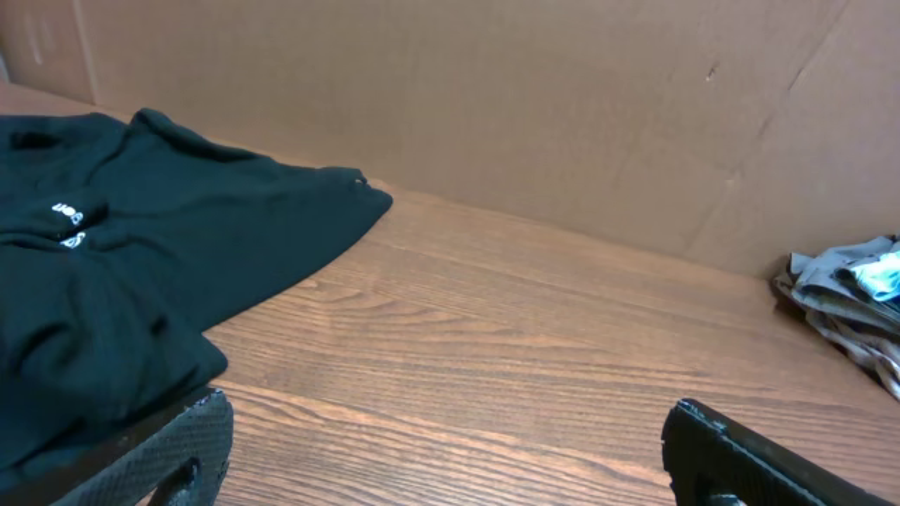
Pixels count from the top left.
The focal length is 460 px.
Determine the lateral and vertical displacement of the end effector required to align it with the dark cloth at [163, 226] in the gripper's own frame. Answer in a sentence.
In the end effector's frame, pointing the fingers straight at the dark cloth at [163, 226] calls for a shift of 23.4 cm to the left and 7.0 cm down.
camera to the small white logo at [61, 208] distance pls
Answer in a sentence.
The small white logo at [61, 208] has a depth from the camera of 32.4 cm.
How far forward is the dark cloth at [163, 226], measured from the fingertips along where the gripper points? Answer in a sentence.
Ignoring sideways offset, the dark cloth is ahead of the fingertips along the approach axis by 26.9 cm.
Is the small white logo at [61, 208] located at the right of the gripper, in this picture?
No.
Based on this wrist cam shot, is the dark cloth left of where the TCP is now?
Yes.
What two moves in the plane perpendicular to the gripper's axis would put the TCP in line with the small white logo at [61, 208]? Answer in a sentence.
To center the small white logo at [61, 208] on the tool axis, the gripper moves 28.0 cm to the left and 4.1 cm down.
